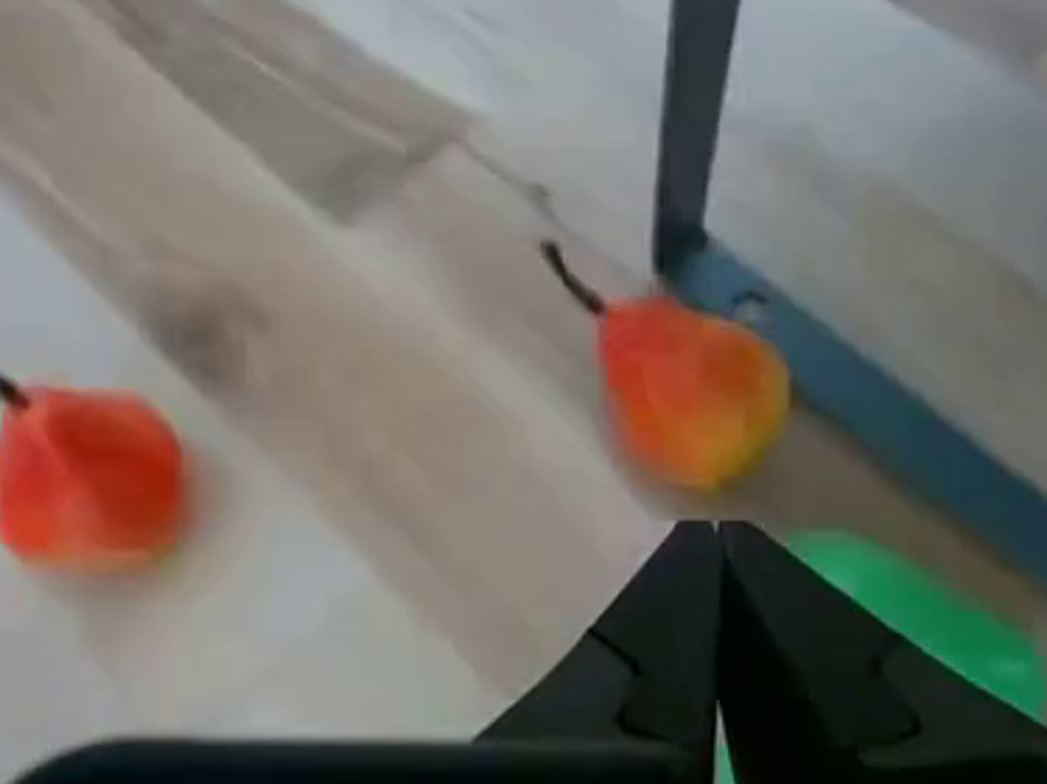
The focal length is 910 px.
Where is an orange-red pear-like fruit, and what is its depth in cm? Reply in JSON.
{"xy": [695, 371], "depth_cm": 15.5}
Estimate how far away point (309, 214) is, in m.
0.195
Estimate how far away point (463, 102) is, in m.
0.207
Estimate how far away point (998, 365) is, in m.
0.182
